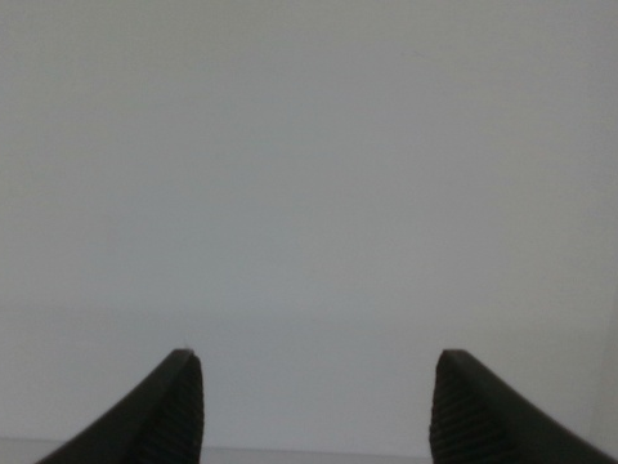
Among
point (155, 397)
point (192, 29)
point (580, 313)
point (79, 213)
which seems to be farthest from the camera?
point (580, 313)

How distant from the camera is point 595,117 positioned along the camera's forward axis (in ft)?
1.867

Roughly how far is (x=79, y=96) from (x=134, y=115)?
0.054m

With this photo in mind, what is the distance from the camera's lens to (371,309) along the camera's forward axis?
0.623m

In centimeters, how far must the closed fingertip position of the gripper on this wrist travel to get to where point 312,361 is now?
53.0

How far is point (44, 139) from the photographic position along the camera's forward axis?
1.834ft

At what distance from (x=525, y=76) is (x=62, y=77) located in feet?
1.428

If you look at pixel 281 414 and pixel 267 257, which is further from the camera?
pixel 281 414

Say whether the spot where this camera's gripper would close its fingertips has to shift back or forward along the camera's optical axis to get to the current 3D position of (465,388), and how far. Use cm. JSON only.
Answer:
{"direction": "back", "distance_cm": 1.9}

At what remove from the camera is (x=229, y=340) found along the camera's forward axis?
62.9 centimetres

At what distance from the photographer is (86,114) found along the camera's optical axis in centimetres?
55.3

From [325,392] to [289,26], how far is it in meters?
0.384

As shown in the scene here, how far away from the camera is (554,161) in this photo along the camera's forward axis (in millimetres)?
581

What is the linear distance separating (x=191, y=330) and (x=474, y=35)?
1.339ft

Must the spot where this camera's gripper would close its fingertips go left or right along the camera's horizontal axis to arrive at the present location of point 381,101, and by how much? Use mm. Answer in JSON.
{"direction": "right", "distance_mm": 66}

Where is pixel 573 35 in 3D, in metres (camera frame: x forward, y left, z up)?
(0.547, -0.244, 0.181)

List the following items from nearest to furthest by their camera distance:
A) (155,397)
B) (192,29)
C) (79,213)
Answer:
(155,397) → (192,29) → (79,213)

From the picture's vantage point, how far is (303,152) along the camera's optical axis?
0.570 meters

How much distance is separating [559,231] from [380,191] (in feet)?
0.617

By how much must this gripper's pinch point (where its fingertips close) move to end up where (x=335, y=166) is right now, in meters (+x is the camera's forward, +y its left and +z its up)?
(0.457, -0.023, 0.096)

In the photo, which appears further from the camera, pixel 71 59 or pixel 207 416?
pixel 207 416

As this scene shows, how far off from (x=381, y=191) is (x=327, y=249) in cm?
8.1

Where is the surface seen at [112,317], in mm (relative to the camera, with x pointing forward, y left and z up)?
(616, 209, -91)

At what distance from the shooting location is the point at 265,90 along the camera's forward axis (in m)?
0.552

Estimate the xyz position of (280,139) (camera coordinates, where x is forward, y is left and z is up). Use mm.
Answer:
(566, 28, 90)

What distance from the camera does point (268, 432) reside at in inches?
25.92

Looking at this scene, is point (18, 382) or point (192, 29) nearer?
point (192, 29)
